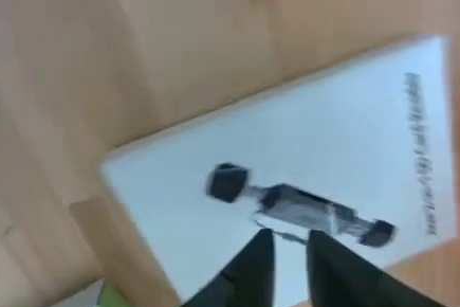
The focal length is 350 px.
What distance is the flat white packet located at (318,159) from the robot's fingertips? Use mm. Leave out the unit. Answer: 36
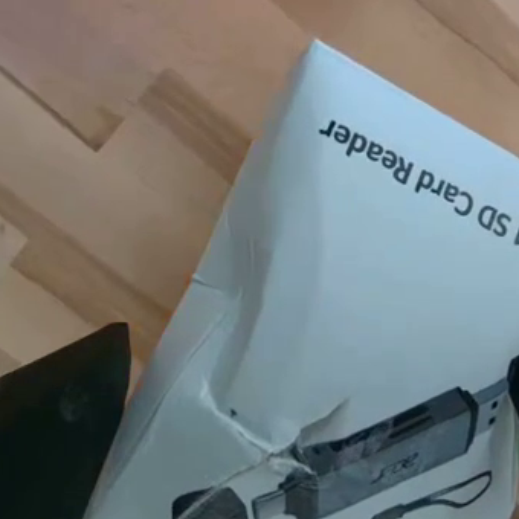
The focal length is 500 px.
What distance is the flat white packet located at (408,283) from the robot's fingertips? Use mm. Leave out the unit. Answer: 27
